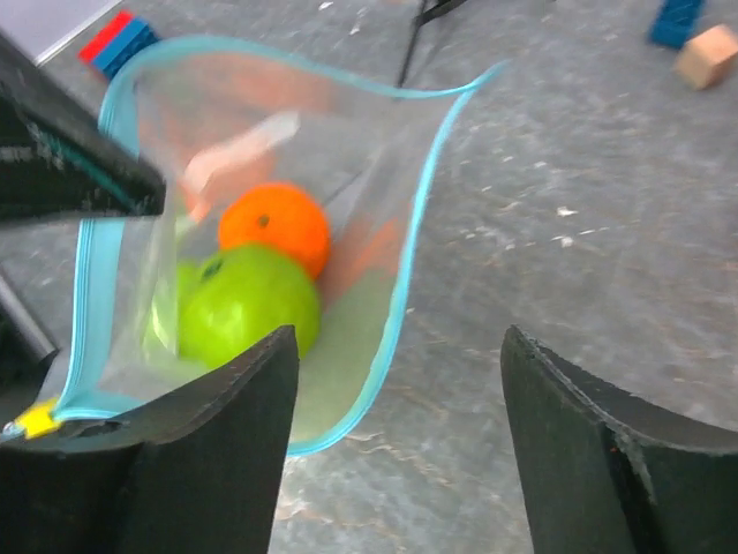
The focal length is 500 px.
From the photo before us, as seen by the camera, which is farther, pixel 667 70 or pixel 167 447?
pixel 667 70

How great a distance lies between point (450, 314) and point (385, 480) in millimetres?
124

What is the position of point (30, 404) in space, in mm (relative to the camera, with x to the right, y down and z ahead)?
(-255, 97, 394)

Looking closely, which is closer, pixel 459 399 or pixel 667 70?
pixel 459 399

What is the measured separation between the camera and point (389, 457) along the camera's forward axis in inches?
13.34

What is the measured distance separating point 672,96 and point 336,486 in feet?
1.324

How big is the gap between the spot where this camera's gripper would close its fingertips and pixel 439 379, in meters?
0.213

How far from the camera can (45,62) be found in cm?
53.8

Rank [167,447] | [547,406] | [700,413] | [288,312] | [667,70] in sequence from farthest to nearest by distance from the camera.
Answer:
1. [667,70]
2. [700,413]
3. [288,312]
4. [547,406]
5. [167,447]

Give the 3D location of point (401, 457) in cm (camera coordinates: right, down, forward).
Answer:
(2.3, 12.3, 33.7)

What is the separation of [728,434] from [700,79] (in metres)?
0.421

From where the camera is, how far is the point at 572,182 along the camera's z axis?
1.257 feet

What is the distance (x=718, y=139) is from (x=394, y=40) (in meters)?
0.290

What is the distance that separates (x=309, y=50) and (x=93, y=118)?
0.366 meters

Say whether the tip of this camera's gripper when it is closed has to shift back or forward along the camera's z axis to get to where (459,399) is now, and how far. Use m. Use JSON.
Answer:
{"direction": "forward", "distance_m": 0.194}

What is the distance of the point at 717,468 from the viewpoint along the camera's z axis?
44mm

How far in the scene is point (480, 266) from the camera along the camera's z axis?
0.374m

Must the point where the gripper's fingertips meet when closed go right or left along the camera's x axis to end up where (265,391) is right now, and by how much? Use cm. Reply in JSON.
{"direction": "left", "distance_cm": 3.2}

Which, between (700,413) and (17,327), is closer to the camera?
(700,413)

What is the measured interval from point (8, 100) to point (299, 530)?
0.297m

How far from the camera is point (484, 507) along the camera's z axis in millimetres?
317

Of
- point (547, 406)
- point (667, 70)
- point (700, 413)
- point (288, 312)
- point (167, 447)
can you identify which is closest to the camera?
point (167, 447)

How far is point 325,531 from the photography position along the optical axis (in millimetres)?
331

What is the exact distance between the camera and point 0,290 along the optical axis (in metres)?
0.437

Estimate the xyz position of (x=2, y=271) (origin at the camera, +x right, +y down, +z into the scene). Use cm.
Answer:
(-31.4, -0.4, 44.9)

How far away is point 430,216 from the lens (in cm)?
39.8

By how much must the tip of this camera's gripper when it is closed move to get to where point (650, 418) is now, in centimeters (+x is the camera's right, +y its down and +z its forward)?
(3.6, 0.5, -7.3)
